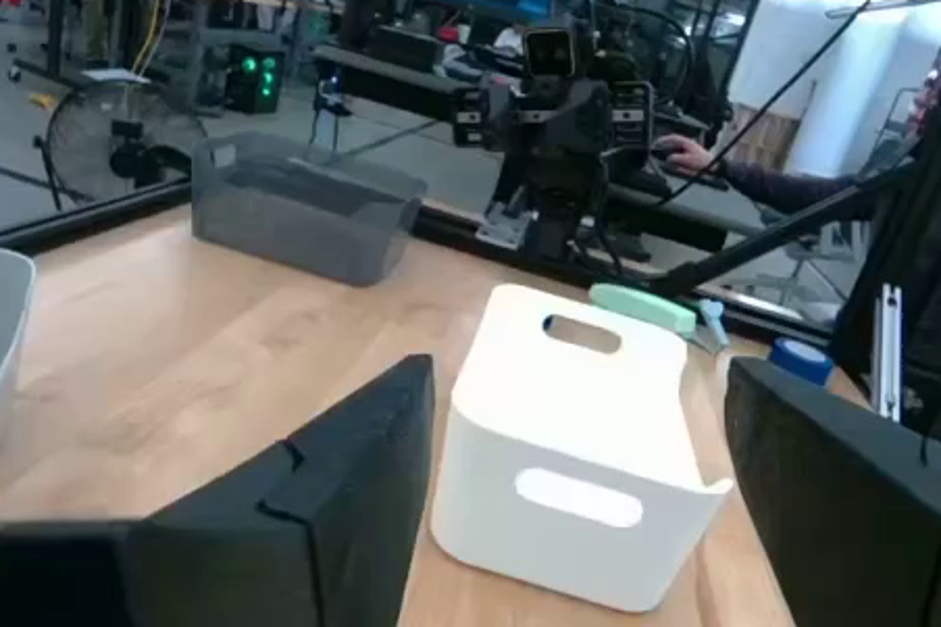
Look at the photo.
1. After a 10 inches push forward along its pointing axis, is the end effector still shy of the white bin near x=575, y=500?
No.
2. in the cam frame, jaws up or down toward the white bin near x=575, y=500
down
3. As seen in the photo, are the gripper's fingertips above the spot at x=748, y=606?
Yes.
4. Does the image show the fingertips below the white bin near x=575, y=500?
No.
